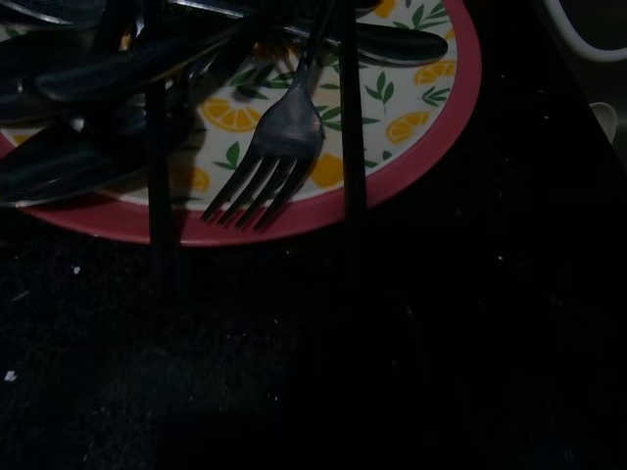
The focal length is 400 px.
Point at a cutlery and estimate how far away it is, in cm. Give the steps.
Pixel: (284, 149)
Endpoints: (268, 110), (322, 140)
Size in pixels = √((322 - 268)² + (140 - 110)²) = 62 px
Actual size ≈ 2.1 cm
Depth = focal length · actual size / size in pixels = 400 · 2.1 / 62 = 13.5 cm
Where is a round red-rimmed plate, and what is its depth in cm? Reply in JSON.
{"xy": [416, 117], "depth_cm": 15.1}
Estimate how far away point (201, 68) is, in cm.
14.2
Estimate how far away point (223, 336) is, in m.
0.118
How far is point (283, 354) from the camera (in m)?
0.117
